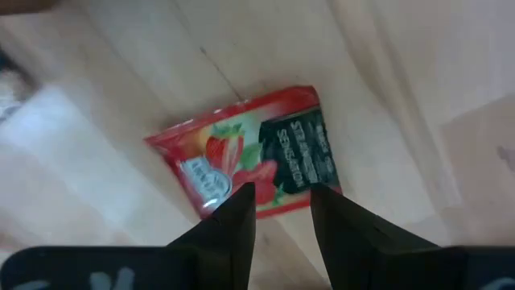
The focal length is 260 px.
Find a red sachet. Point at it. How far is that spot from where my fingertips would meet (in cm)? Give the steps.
Where the fingertips would meet: pixel (283, 191), depth ≈ 10.9 cm
Red sachet: pixel (253, 165), depth ≈ 11.9 cm
Ahead = object depth - fingertip depth = 11.9 - 10.9 = 1.0 cm
Right of the fingertips ≈ -1.3 cm
Down from the fingertips ≈ -1.0 cm
Distance = sqrt(ahead^2 + right^2 + down^2) = sqrt(1.0^2 + (-1.3)^2 + (-1.0)^2) = 1.9 cm
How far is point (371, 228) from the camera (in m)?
0.067
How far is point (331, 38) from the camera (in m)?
0.096
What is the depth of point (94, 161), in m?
0.130
